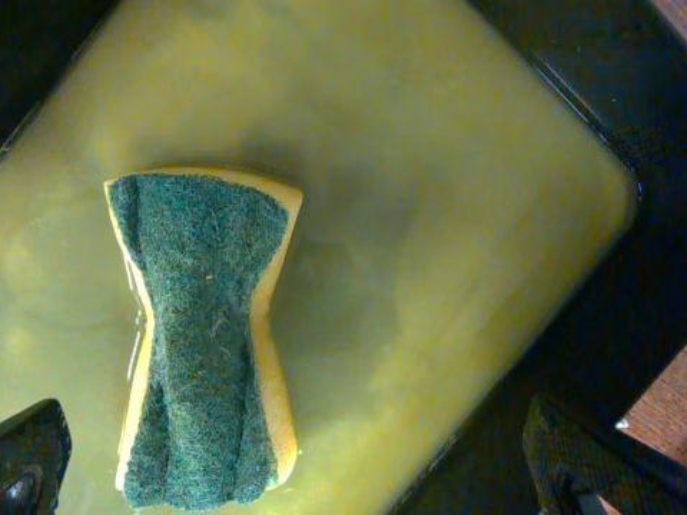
Measured sideways from the fingers, the position of the green-topped sponge is 0.9 inches left.
Counting only the direction the gripper points, the dark tray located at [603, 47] is ahead of the jaw tips by 2.8 inches.
To point right at the dark tray, I need to shift 3.4 inches right and 2.7 inches up.
